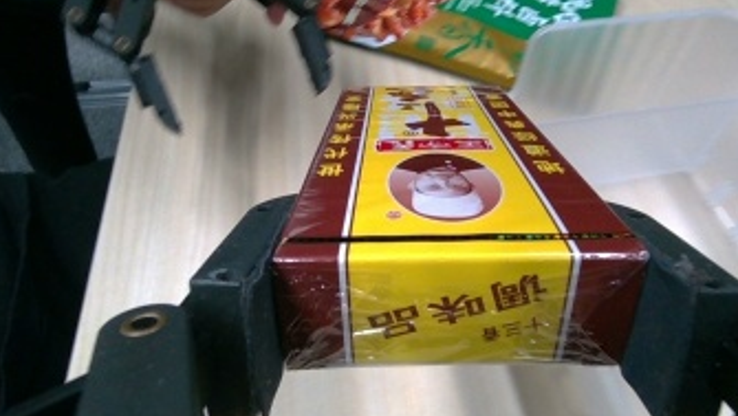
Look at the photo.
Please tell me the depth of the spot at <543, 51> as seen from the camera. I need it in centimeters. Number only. 24.1
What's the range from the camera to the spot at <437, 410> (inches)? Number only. 8.7
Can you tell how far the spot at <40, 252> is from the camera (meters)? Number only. 0.335
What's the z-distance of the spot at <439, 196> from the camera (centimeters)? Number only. 8.8
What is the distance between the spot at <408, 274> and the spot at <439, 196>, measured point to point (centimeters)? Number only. 2.1
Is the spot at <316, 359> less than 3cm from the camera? nope
